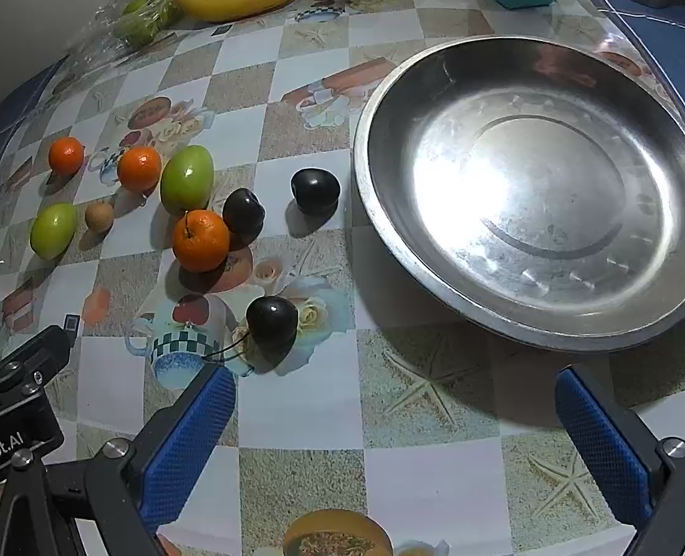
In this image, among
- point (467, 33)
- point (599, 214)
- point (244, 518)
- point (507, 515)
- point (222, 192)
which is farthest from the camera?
point (467, 33)

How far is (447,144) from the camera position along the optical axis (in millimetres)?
229

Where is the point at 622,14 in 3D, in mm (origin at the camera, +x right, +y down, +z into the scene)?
(309, -302, 268)

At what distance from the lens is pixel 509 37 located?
0.725ft

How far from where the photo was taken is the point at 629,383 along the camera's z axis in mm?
154

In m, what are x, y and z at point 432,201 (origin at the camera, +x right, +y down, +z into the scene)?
(0.052, -0.044, 0.215)

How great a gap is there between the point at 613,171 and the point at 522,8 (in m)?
0.22

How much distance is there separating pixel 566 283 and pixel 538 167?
0.08m

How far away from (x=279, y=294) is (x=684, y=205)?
10.24 inches

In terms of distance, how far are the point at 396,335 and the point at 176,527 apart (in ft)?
0.55

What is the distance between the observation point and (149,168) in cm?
25.0

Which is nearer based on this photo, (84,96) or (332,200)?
(332,200)

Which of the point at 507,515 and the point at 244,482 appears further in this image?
the point at 244,482

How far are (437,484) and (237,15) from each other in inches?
18.22

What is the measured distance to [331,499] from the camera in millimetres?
163

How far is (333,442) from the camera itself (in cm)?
17.5

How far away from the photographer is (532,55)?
8.83 inches

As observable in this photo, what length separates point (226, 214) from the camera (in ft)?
0.73

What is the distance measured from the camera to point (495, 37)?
0.729ft

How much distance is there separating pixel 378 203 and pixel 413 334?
0.07m

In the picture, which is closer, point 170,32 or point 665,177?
point 665,177

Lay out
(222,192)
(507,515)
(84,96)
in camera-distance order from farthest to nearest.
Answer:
1. (84,96)
2. (222,192)
3. (507,515)

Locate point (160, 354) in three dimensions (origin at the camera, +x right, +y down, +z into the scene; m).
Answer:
(-0.111, 0.047, 0.210)
